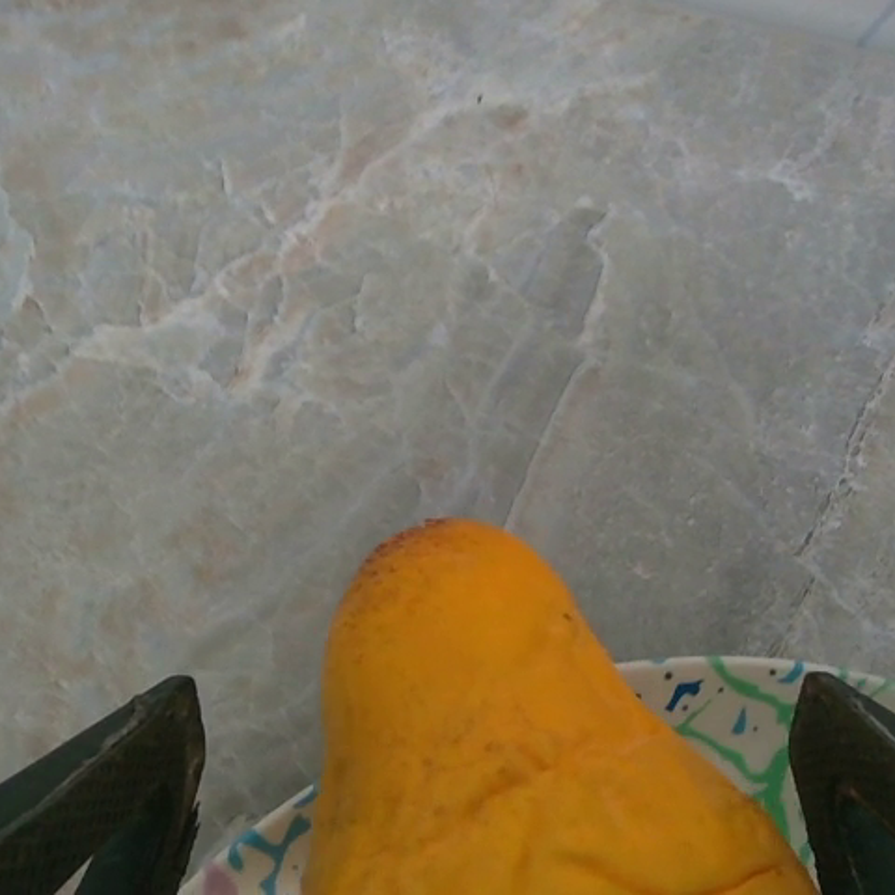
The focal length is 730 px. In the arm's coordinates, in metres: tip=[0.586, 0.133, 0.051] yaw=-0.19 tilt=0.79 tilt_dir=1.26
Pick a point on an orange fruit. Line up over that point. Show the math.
Orange fruit: pixel (515, 765)
Where the gripper would land: (499, 715)
Error right in the picture ≈ -0.001 m
Error up in the picture ≈ -0.004 m
Picture right, in the arm's axes = (cos(yaw), sin(yaw)) = (cos(-0.19), sin(-0.19)) = (0.982, -0.189)
Picture up, in the arm's axes = (-sin(yaw), cos(yaw)) = (0.189, 0.982)
Move = error right × picture right + error up × picture up = -0.001 × (0.982, -0.189) + (-0.004) × (0.189, 0.982) = (-0.002, -0.004) m
New position = tip + move = (0.586, 0.133) + (-0.002, -0.004) = (0.584, 0.129) m
Length of the move = √((-0.002)² + (-0.004)²) = 0.004 m
Lined up before moving (within 0.02 m)? 0.004 < 0.02, so yes
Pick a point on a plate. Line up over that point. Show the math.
Plate: pixel (729, 694)
Where the gripper would land: (499, 715)
Error right in the picture ≈ 0.044 m
Error up in the picture ≈ 0.002 m
Picture right, in the arm's axes = (cos(yaw), sin(yaw)) = (cos(-0.19), sin(-0.19)) = (0.982, -0.189)
Picture up, in the arm's axes = (-sin(yaw), cos(yaw)) = (0.189, 0.982)
Move = error right × picture right + error up × picture up = 0.044 × (0.982, -0.189) + 0.002 × (0.189, 0.982) = (0.044, -0.006) m
New position = tip + move = (0.586, 0.133) + (0.044, -0.006) = (0.630, 0.127) m
Length of the move = √(0.044² + (-0.006)²) = 0.044 m
Lined up before moving (within 0.02 m)? 0.044 ≥ 0.02, so no
